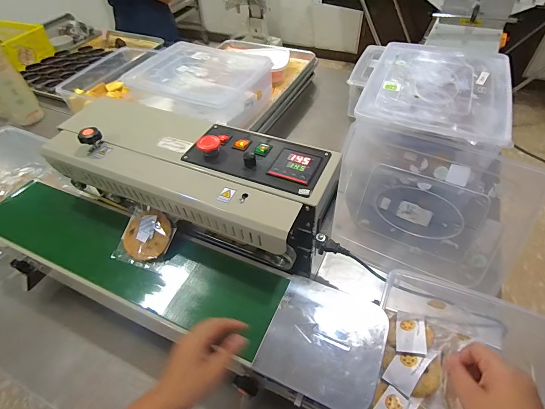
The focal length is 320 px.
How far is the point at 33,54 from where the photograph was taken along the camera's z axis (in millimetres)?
1368

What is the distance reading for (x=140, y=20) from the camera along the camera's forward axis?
163.3 centimetres

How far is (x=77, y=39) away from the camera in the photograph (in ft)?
5.09

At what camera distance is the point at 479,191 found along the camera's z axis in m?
0.58

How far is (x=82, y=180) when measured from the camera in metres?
0.65

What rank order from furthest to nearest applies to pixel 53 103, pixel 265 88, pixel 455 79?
pixel 53 103 > pixel 265 88 > pixel 455 79

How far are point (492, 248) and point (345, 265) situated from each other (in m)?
0.27

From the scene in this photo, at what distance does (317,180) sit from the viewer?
49.5 centimetres

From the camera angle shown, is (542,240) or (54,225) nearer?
(54,225)

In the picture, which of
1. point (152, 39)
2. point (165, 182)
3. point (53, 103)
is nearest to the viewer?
point (165, 182)

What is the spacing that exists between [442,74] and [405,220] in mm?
361

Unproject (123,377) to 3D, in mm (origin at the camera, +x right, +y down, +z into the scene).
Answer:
(-267, 309, 570)

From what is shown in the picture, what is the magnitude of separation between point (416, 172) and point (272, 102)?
0.52 m

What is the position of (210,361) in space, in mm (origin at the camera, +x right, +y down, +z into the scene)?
(-70, 175, 356)

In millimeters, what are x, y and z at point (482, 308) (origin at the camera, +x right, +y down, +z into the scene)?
(410, 203, 624)

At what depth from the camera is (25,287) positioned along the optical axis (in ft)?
2.09

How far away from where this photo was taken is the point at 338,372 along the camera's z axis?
0.42m

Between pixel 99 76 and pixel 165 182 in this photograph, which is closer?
pixel 165 182

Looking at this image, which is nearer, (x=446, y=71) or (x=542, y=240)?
(x=446, y=71)

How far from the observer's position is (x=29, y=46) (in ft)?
4.41

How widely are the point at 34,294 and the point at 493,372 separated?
0.80m

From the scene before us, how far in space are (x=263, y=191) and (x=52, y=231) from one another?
0.48 metres

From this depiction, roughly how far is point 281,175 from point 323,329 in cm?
23.6
